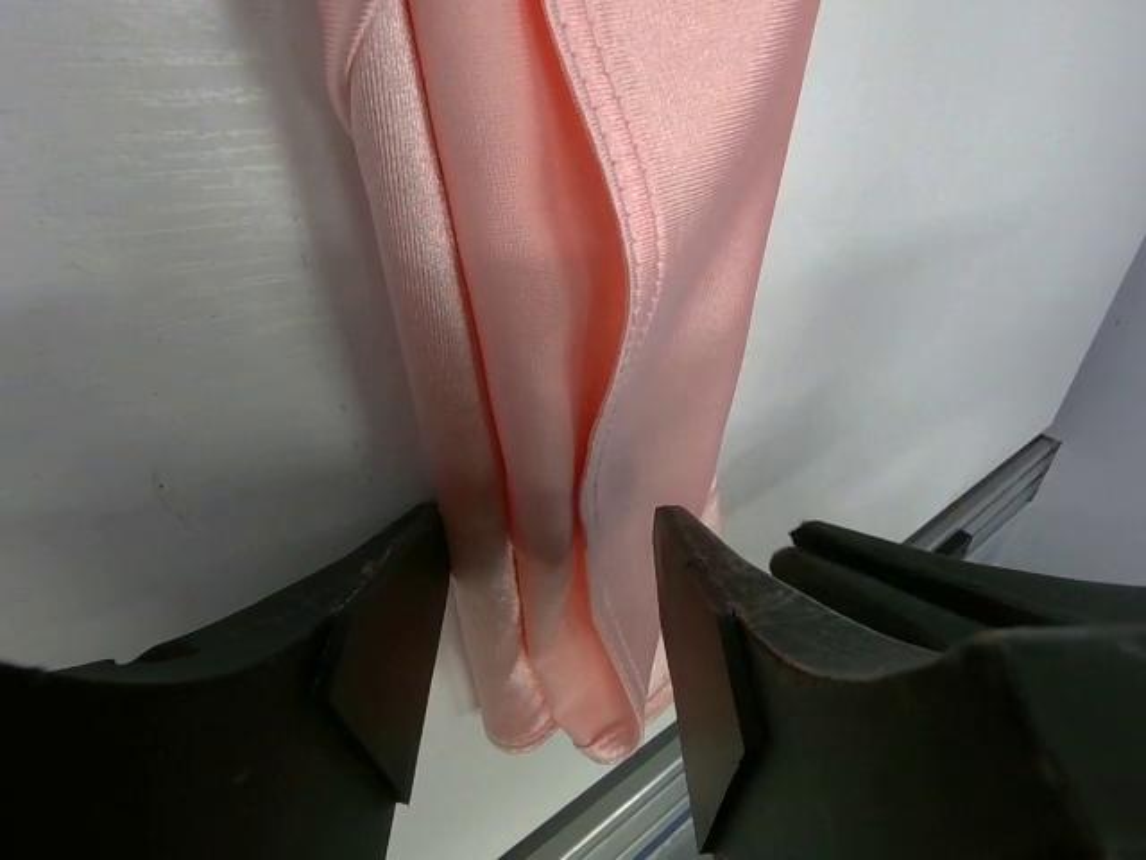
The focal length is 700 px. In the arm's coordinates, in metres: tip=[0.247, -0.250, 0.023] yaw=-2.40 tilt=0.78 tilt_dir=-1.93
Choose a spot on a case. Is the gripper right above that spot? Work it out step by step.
Case: pixel (555, 361)
Spot straight below the gripper: (550, 516)
Offset right in the picture ≈ -0.002 m
Offset up in the picture ≈ 0.040 m
Picture right, in the arm's axes = (cos(yaw), sin(yaw)) = (cos(-2.40), sin(-2.40)) = (-0.737, -0.675)
Picture up, in the arm's axes = (-sin(yaw), cos(yaw)) = (0.675, -0.737)
Move = offset right × picture right + offset up × picture up = -0.002 × (-0.737, -0.675) + 0.040 × (0.675, -0.737) = (0.028, -0.028) m
New position = tip + move = (0.247, -0.250) + (0.028, -0.028) = (0.275, -0.278) m
Distance to move = √(0.028² + (-0.028)²) = 0.040 m
Lined up (within 0.02 m)? 0.040 ≥ 0.02, so no
